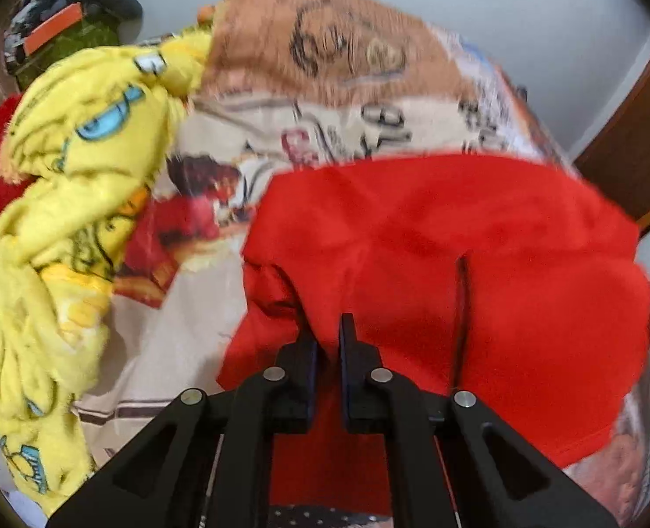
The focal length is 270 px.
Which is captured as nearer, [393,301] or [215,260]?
[393,301]

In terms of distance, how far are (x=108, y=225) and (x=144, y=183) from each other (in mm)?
48

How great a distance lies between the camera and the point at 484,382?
0.093m

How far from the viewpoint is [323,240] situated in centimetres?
17.6

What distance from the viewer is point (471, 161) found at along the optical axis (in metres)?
0.195

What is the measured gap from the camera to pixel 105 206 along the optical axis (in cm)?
14.7

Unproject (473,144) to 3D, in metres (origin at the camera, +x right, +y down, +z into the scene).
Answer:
(0.176, -0.141, 0.260)

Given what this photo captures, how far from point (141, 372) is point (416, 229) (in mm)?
208

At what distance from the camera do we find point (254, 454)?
0.047 meters

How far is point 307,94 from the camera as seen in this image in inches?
12.66

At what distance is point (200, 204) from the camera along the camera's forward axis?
0.237 metres

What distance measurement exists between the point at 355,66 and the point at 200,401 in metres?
0.442

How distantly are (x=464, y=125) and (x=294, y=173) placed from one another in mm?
235

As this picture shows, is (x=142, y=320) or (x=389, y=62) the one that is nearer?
(x=142, y=320)

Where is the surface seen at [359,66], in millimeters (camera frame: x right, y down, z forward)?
(52, -305, 334)

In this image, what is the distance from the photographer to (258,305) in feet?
0.524

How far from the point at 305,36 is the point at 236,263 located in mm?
327

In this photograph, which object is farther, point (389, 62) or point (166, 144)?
point (389, 62)

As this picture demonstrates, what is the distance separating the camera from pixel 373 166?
0.698ft

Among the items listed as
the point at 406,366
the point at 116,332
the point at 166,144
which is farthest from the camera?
the point at 166,144

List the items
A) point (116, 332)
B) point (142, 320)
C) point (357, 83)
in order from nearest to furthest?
point (116, 332) < point (142, 320) < point (357, 83)

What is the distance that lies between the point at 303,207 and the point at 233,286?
0.079m

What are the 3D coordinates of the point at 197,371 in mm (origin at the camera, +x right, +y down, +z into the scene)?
(-83, 70, 152)
